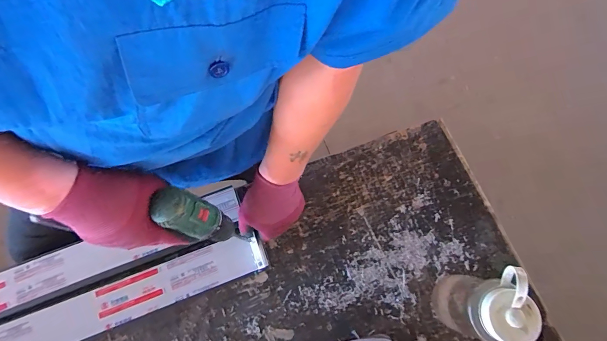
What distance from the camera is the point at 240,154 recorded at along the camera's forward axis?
537mm

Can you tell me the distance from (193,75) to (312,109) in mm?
195

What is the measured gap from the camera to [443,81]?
1700 millimetres

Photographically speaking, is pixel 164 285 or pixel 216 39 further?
pixel 164 285

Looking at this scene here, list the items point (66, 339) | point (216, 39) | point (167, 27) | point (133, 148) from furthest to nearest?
1. point (66, 339)
2. point (133, 148)
3. point (216, 39)
4. point (167, 27)

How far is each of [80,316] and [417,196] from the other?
63.8 centimetres

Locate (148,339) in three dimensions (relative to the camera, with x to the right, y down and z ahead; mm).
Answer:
(-266, 293, 618)

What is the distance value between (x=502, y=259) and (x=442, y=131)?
28.0cm

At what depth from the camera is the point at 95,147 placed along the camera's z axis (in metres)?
0.349

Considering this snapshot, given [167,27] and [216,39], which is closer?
[167,27]

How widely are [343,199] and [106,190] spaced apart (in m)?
0.417

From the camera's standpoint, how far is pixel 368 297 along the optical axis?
62.6cm

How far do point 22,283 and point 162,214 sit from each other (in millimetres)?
402

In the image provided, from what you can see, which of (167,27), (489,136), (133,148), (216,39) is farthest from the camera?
(489,136)

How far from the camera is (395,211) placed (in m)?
0.663

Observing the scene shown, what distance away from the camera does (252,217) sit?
1.787 ft

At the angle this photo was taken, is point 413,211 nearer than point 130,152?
No

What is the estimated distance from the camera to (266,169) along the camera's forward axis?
1.658ft

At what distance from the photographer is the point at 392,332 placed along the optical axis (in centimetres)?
61.0

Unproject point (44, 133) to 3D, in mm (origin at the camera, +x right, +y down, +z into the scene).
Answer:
(-234, -35, 317)

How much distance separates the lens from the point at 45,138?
1.066 ft

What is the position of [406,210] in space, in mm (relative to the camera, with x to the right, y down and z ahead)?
(207, 79, 662)

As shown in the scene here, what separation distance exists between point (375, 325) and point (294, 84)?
0.460 metres
